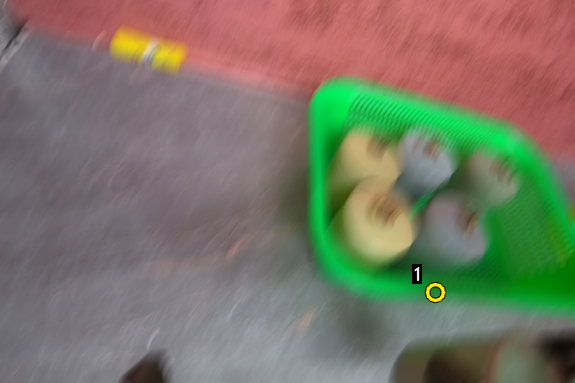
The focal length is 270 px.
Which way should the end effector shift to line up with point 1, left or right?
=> Right
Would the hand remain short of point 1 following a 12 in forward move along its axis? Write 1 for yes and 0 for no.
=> 0
